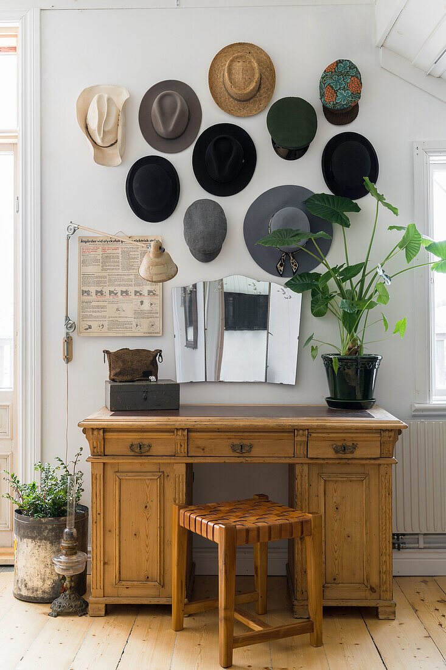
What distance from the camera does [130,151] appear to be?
290 centimetres

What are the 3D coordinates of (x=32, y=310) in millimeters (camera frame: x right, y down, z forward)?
(-946, -119, 2891)

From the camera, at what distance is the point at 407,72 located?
284 centimetres

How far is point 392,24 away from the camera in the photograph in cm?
265

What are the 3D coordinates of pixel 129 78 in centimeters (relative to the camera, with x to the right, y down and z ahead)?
(-46, -128, 290)

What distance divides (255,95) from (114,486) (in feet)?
6.37

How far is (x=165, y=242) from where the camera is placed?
2885mm

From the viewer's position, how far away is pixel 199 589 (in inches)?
104

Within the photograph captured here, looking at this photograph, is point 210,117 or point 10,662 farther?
point 210,117

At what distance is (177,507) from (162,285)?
44.5 inches

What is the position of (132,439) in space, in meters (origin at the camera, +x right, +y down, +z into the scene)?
(-0.37, 0.42, 2.35)

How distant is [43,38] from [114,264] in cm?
119

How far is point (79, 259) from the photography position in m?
2.91

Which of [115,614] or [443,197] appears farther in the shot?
[443,197]

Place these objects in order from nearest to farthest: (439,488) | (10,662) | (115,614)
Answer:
(10,662) < (115,614) < (439,488)

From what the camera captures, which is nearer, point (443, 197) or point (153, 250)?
point (153, 250)

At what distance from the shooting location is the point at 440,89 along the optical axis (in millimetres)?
2846

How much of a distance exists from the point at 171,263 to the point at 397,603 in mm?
1756

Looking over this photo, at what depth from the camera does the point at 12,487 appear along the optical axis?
2.60 metres

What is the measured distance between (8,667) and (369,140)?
2698mm

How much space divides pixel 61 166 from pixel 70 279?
0.57 m

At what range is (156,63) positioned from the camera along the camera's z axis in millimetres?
2893

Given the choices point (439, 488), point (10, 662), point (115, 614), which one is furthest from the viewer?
point (439, 488)
